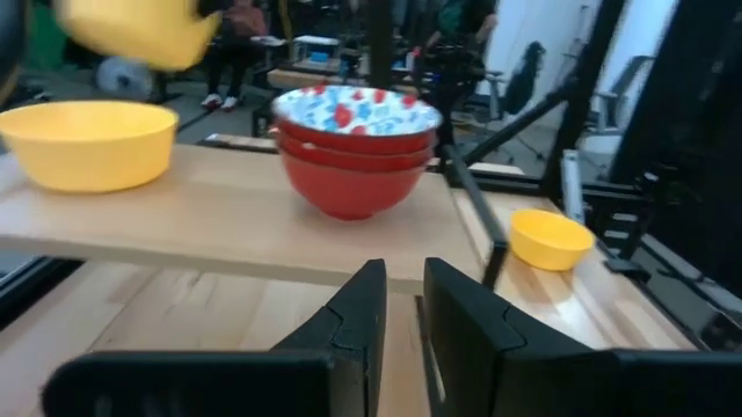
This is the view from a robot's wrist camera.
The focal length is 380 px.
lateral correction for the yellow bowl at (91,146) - left 20.7 centimetres
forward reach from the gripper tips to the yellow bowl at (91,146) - 16.0 centimetres
